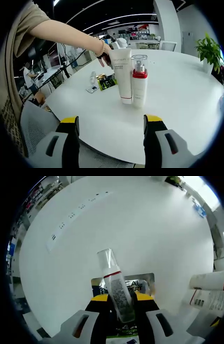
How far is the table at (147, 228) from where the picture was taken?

Roughly 14.7 centimetres

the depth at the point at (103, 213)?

Roughly 15.2 centimetres

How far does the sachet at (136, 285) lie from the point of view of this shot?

Roughly 12.8 centimetres

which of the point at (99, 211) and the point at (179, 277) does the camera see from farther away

The point at (99, 211)

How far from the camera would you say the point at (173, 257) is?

Roughly 13.9 centimetres

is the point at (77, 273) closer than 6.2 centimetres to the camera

No

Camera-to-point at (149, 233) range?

Roughly 14.5 centimetres

